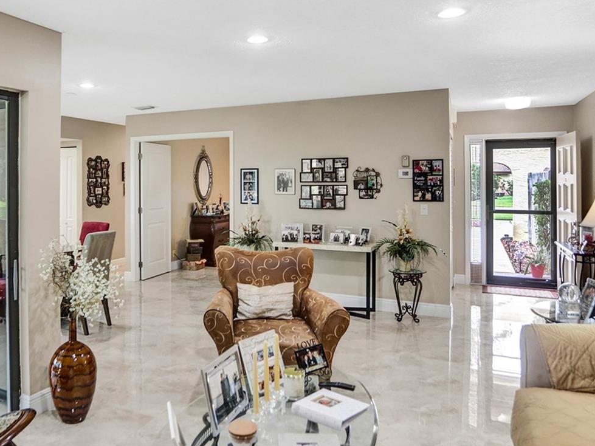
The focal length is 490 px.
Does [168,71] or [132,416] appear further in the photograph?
[168,71]

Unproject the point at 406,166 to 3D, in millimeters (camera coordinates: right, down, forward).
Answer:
(1200, -644, 5742)

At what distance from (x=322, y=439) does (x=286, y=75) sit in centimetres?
347

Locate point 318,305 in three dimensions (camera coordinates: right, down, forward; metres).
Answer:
(0.14, 0.59, 3.67)

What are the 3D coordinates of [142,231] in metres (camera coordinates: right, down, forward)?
(-2.33, 0.12, 7.15)

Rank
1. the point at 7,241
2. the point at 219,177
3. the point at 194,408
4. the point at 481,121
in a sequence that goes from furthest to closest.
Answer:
1. the point at 219,177
2. the point at 481,121
3. the point at 7,241
4. the point at 194,408

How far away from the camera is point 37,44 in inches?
113

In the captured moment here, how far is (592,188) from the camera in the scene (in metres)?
6.05

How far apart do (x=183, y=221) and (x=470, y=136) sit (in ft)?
15.4

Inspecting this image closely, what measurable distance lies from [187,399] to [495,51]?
343cm

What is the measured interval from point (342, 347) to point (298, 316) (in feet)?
2.82

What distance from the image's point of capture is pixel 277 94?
18.5 ft

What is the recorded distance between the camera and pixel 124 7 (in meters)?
2.67

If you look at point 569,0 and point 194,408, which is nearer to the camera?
point 194,408

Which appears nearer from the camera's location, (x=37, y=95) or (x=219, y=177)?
(x=37, y=95)

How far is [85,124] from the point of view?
7.31 meters

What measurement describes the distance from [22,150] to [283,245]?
3.65 metres

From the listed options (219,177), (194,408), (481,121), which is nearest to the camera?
(194,408)

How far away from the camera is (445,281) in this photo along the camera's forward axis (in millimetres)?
5720

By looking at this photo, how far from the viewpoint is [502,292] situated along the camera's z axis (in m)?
7.08

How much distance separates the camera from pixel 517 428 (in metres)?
2.39

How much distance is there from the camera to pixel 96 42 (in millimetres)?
3315

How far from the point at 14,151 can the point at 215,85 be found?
2535mm
